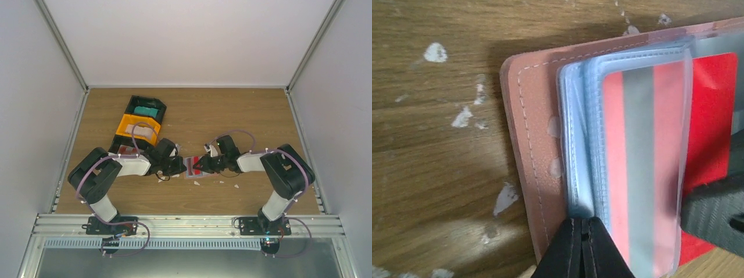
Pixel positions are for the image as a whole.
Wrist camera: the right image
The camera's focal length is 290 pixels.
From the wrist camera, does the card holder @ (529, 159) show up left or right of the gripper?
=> left
